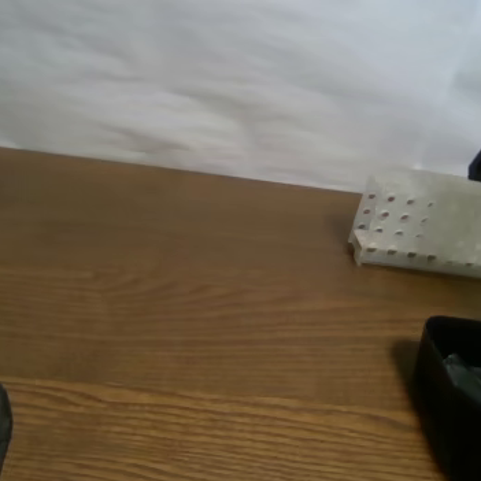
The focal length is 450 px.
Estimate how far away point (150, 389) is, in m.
0.31
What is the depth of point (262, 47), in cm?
54.7
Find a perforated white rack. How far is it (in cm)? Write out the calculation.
Position in the image: (441, 224)
Edges: (443, 272), (455, 176)
Size in pixels = √((455 − 443)² + (272 − 176)²) = 97 px
True size ≈ 10.5 cm
Distance = focal length × true size ÷ size in pixels = 450 × 10.5 ÷ 97 = 48.7 cm
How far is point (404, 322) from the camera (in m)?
0.41
